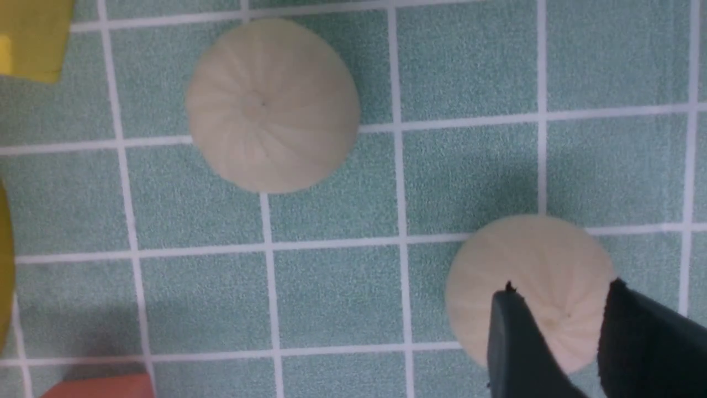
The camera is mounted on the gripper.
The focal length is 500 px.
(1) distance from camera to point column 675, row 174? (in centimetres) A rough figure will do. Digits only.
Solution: 17
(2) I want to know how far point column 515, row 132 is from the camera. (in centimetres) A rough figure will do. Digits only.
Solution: 17
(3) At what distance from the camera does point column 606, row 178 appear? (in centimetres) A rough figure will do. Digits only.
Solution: 17
